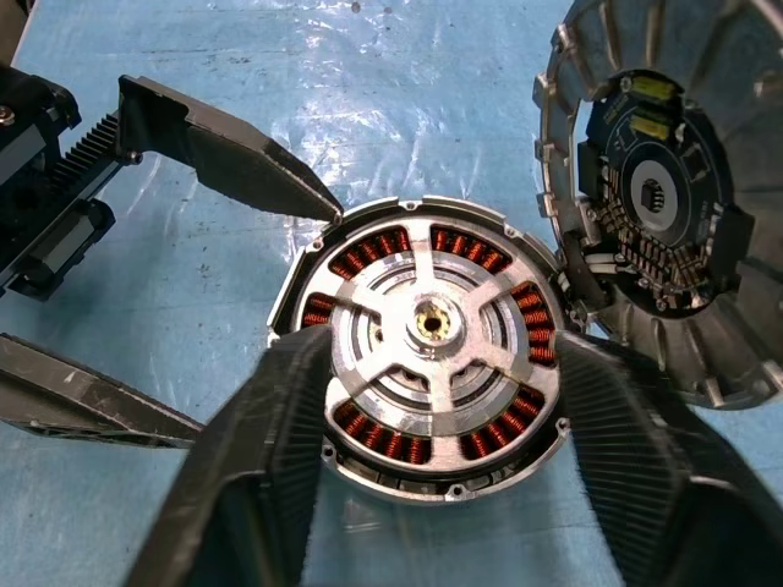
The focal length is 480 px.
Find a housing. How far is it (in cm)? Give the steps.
Pixel: (430, 367)
Edge pixels: (369, 203), (485, 494)
Size in pixels = sqrt((485 - 369)^2 + (494 - 203)^2) = 313 px
Real size: about 9.1 cm
Depth = focal length * real size / size in pixels = 480 * 9.1 / 313 = 14.0 cm
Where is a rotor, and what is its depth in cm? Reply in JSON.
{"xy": [427, 324], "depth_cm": 14.3}
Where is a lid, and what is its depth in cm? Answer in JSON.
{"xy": [666, 197], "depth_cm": 10.1}
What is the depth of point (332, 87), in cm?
23.1
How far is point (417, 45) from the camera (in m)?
0.248
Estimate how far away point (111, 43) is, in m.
0.239
